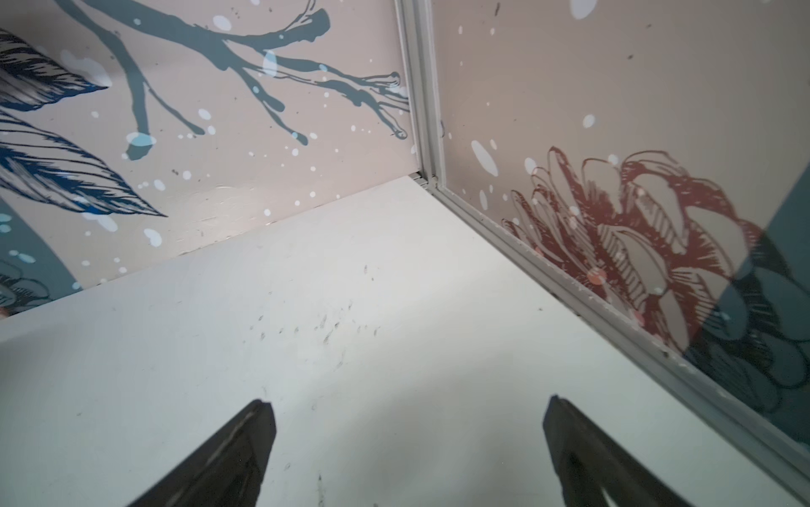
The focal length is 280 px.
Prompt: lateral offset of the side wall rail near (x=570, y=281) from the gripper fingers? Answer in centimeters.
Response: Close to 18.4 cm to the right.

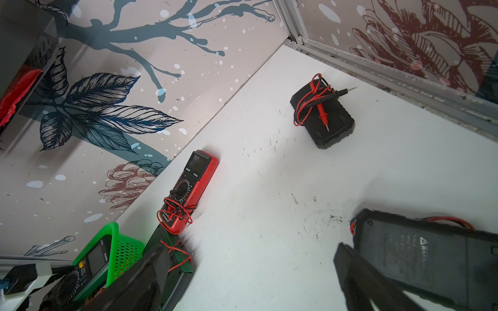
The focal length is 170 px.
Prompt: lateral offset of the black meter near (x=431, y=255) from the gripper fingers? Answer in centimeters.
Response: Close to 16.5 cm to the right.

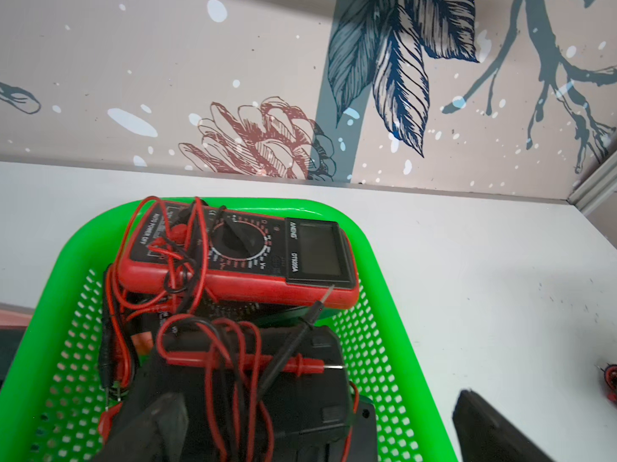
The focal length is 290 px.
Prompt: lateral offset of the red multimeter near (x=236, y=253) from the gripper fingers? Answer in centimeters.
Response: Close to 6.8 cm to the left.

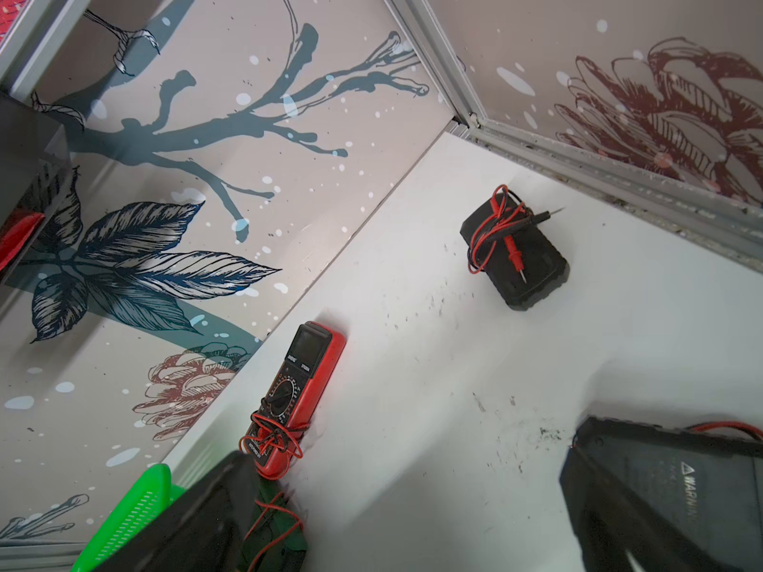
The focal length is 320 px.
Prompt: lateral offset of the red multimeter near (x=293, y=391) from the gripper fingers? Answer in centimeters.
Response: Close to 15.6 cm to the left.

